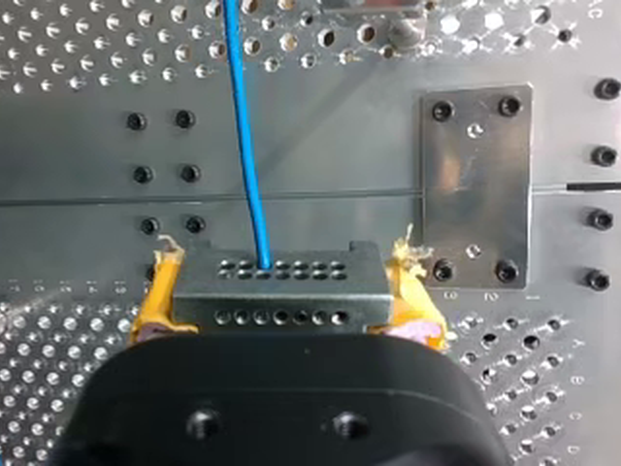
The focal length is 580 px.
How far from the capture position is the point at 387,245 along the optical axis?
316mm

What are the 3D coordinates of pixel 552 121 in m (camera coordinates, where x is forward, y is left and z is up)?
(0.293, -0.117, 0.054)

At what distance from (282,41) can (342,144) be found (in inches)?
2.45

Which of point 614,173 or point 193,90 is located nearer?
point 614,173

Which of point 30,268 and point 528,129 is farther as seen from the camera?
point 30,268

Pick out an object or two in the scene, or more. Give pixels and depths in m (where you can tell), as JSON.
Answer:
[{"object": "small screwed plate", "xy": [476, 183], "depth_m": 0.297}, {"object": "grey connector", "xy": [276, 286]}]

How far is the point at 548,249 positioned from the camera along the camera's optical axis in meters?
0.30

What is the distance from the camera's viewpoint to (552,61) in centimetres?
28.8

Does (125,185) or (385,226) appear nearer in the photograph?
(385,226)

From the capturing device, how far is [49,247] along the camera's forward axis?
0.37 meters

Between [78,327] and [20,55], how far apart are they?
0.562ft

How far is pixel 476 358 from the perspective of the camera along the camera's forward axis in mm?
320

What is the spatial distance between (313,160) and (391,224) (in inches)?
2.13

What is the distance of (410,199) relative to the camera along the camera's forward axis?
0.31m

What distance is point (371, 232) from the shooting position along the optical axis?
31.7 cm

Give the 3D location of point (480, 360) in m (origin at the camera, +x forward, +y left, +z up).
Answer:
(0.319, -0.092, -0.069)

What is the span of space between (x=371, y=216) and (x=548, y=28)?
122mm

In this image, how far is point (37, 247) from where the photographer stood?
37.0cm
